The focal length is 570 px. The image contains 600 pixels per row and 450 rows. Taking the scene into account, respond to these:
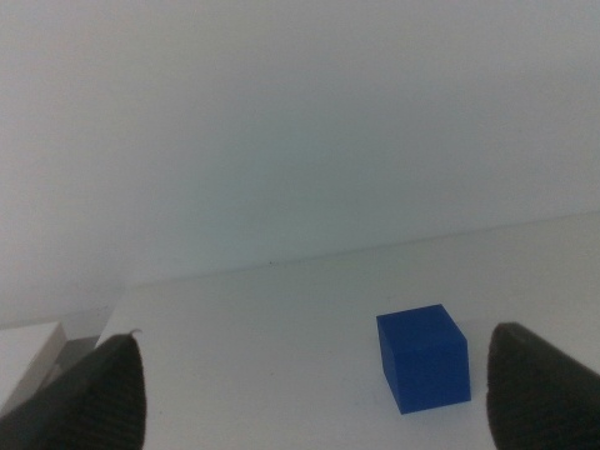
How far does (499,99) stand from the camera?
59.4cm

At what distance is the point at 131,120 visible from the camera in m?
0.588

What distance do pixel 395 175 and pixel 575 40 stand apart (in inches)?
8.75

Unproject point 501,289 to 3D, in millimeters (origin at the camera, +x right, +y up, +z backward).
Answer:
(187, -60, -527)

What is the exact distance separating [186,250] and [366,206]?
21.0cm

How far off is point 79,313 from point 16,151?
0.199m

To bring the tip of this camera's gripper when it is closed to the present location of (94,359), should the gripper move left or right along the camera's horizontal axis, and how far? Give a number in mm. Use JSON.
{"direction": "left", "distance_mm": 41}

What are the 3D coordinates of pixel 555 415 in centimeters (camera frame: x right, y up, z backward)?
(4.1, -3.0, -9.1)

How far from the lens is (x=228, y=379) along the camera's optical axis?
466 millimetres

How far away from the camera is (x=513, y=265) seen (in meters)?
0.562

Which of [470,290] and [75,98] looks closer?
[470,290]

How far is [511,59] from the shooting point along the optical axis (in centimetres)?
58.0

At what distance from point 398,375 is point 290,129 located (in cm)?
30.7

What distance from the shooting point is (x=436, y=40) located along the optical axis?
1.868ft

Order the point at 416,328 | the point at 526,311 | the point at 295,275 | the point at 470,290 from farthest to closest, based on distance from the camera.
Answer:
1. the point at 295,275
2. the point at 470,290
3. the point at 526,311
4. the point at 416,328

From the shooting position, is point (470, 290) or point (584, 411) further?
point (470, 290)

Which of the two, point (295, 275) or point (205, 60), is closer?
point (205, 60)

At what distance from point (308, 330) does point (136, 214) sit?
0.244 meters

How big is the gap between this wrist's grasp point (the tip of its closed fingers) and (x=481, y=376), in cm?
33.6

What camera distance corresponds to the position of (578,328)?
454 mm

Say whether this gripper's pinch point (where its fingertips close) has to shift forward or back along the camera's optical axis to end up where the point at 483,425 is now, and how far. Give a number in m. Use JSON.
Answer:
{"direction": "forward", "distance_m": 0.256}

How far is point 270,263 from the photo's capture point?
655 mm

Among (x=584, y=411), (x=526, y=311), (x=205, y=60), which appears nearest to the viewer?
(x=584, y=411)

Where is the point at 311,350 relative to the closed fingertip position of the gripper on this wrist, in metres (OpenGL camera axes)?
(0.007, -0.076, -0.364)

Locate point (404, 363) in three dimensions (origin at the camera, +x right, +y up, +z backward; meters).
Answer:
(0.069, -0.091, -0.375)

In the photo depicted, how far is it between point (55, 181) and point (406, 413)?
1.432 ft

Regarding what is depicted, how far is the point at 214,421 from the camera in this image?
421mm
